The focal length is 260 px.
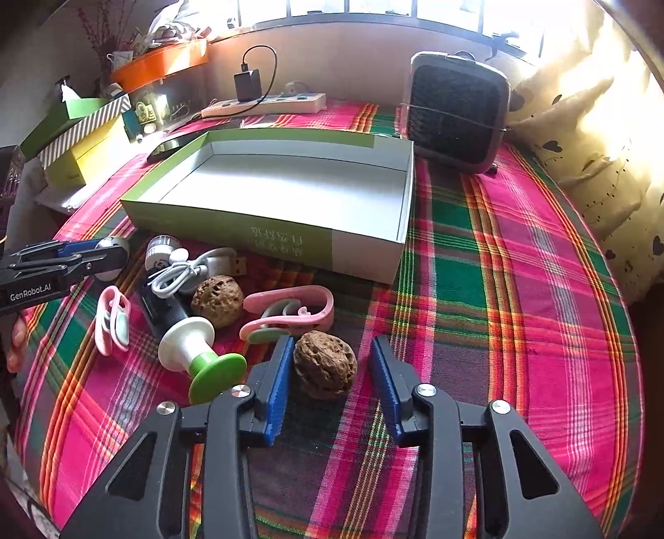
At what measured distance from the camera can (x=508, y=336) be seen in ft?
0.414

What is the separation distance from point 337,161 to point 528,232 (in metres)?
0.205

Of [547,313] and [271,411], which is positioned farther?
[547,313]

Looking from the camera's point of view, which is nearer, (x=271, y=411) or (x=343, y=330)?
(x=271, y=411)

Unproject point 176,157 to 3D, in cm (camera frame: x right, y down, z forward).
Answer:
(-16.9, -13.3, 22.1)

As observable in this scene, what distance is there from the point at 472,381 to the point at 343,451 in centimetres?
7.5

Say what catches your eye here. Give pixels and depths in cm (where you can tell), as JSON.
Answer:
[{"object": "white cable", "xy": [186, 272]}, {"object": "brown walnut", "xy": [325, 364], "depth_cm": 9.9}, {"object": "black speaker-like box", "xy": [456, 112], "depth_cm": 19.5}, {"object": "green-and-white spool", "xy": [198, 352], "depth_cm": 10.0}]

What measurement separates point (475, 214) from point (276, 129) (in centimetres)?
21.3

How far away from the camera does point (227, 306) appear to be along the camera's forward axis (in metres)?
0.122

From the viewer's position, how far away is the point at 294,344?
114 mm

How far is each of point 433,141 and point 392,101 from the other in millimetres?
306

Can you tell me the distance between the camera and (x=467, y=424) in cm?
6.2

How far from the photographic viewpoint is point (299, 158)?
0.248 metres

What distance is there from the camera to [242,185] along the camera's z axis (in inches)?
8.68

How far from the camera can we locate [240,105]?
38.4 cm

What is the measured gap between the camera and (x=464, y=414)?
6.6cm

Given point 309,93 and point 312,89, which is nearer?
point 309,93

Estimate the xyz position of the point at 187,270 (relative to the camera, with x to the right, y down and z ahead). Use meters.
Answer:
(-0.080, -0.005, 0.127)
